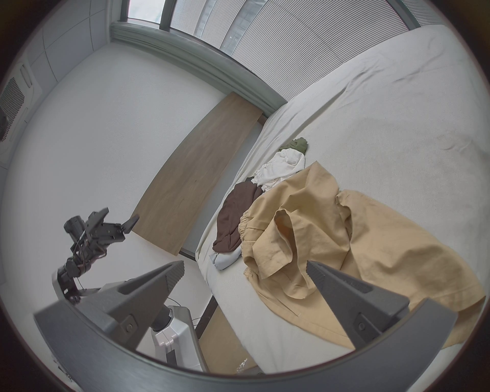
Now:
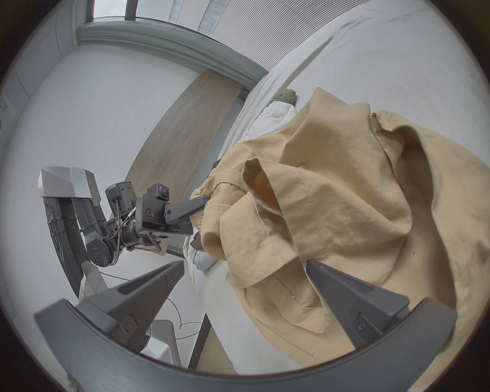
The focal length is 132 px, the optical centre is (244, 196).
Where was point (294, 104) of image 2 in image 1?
[304, 153]
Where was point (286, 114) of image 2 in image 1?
[298, 162]
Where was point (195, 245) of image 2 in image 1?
[217, 250]
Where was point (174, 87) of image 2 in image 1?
[201, 105]
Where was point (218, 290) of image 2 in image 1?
[233, 284]
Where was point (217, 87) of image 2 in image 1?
[239, 110]
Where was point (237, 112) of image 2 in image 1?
[255, 136]
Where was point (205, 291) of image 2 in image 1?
[220, 286]
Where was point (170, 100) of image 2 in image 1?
[197, 117]
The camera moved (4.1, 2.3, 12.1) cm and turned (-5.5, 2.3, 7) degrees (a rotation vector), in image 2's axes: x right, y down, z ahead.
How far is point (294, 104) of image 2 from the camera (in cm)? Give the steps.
In image 1: (304, 153)
Lens distortion: too large to triangulate
Estimated depth ≈ 28.5 cm
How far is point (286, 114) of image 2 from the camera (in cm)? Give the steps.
In image 1: (298, 162)
Lens distortion: too large to triangulate
Estimated depth ≈ 26.1 cm
